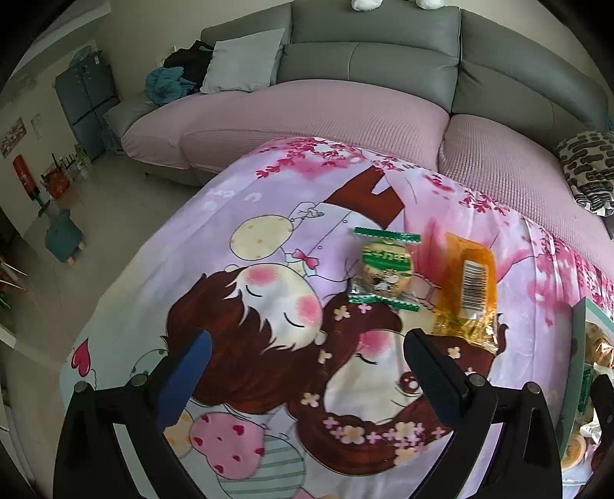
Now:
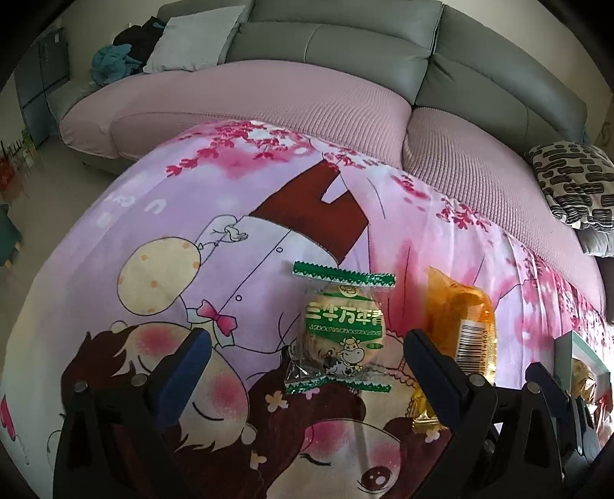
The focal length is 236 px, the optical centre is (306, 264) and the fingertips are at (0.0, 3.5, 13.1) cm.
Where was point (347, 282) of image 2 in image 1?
[388, 237]
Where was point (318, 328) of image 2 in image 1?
[369, 260]
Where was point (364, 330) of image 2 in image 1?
[399, 264]
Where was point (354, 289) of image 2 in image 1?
[391, 240]
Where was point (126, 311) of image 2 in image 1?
[237, 258]
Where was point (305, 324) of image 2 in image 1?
[362, 258]
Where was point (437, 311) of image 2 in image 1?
[453, 264]
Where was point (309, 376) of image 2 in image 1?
[364, 292]
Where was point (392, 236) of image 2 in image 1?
[422, 215]
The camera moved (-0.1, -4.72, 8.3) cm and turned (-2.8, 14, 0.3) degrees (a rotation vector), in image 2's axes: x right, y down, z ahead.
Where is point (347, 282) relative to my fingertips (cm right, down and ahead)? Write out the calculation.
Same point in image 1: (388, 237)
Lens distortion: small
Corrected for the turn = (388, 237) rotated by (2.8, -14, -0.3) degrees = (327, 227)
Shift in y = 227 - 282 = -55 px
Pixels from centre = 227 - 264 = -37 px
Depth = (focal length * move down - pixels from centre * move ahead) / shift = (236 * (-4.72) - (-37) * 8.3) / (-55) = (-1113.92 - (-307.1)) / (-55) = -806.82 / (-55) = 14.7 cm
Right of the camera = (x - centre x) * depth / focal length = (347 - 306) * 14.7 / 236 = 2.6 cm
Down from the camera = (y - centre y) * depth / focal length = (282 - 264) * 14.7 / 236 = 1.1 cm
Offset = (right, down, depth) - fingertips = (2.6, 1.1, 14.7) - (0.0, 3.5, 13.1) = (2.6, -2.4, 1.6) cm
Between the fingers? no
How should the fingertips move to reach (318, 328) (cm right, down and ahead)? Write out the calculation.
Same point in image 1: (369, 260)
Lens distortion: small
Corrected for the turn = (369, 260) rotated by (2.8, -14, -0.3) degrees = (310, 249)
Shift in y = 249 - 328 = -79 px
Pixels from centre = 249 - 264 = -15 px
Depth = (focal length * move down - pixels from centre * move ahead) / shift = (236 * (-4.72) - (-15) * 8.3) / (-79) = (-1113.92 - (-124.5)) / (-79) = -989.42 / (-79) = 12.5 cm
Right of the camera = (x - centre x) * depth / focal length = (318 - 306) * 12.5 / 236 = 0.6 cm
Down from the camera = (y - centre y) * depth / focal length = (328 - 264) * 12.5 / 236 = 3.4 cm
Offset = (right, down, depth) - fingertips = (0.6, 3.4, 12.5) - (0.0, 3.5, 13.1) = (0.6, -0.1, -0.6) cm
Between the fingers? yes
